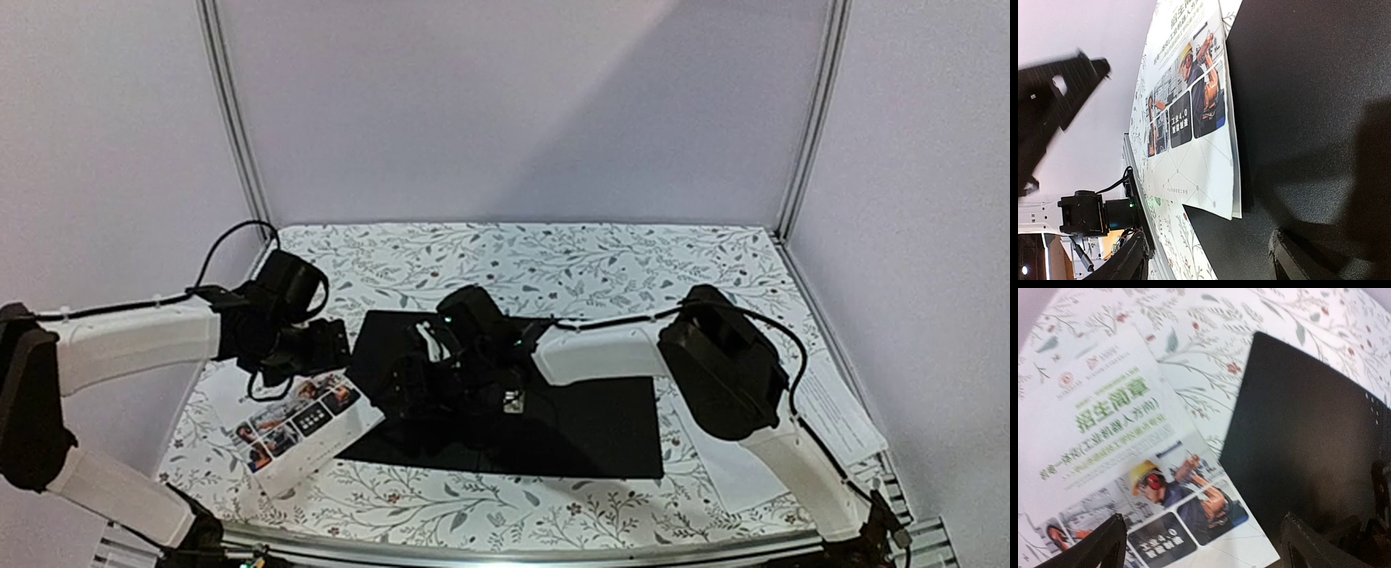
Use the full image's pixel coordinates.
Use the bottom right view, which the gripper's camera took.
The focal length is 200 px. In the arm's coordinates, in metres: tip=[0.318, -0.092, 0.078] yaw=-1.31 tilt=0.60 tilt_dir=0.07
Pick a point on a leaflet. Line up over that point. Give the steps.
Leaflet: pixel (1131, 457)
Spot straight below the gripper: (1192, 497)
Gap right in the picture: about -0.055 m
Gap up in the picture: about 0.035 m
Picture right, in the arm's axes = (cos(yaw), sin(yaw)) = (cos(-1.31), sin(-1.31)) = (0.258, -0.966)
Picture up, in the arm's axes = (-sin(yaw), cos(yaw)) = (0.966, 0.258)
Move = gap right * picture right + gap up * picture up = -0.055 * (0.258, -0.966) + 0.035 * (0.966, 0.258) = (0.020, 0.062) m
Target = tip + move = (0.318, -0.092) + (0.020, 0.062) = (0.338, -0.030) m
Length of the move = sqrt(0.020^2 + 0.062^2) = 0.065 m
Lined up before moving (within 0.02 m)? 0.065 >= 0.02, so no
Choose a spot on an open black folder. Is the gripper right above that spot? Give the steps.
Open black folder: pixel (1309, 434)
Spot straight below the gripper: (1192, 497)
Gap right in the picture: about 0.126 m
Gap up in the picture: about 0.058 m
Picture right, in the arm's axes = (cos(yaw), sin(yaw)) = (cos(-1.31), sin(-1.31)) = (0.258, -0.966)
Picture up, in the arm's axes = (-sin(yaw), cos(yaw)) = (0.966, 0.258)
Move = gap right * picture right + gap up * picture up = 0.126 * (0.258, -0.966) + 0.058 * (0.966, 0.258) = (0.089, -0.107) m
Target = tip + move = (0.318, -0.092) + (0.089, -0.107) = (0.407, -0.199) m
Length of the move = sqrt(0.089^2 + (-0.107)^2) = 0.139 m
Lined up (within 0.02 m)? 0.139 >= 0.02, so no
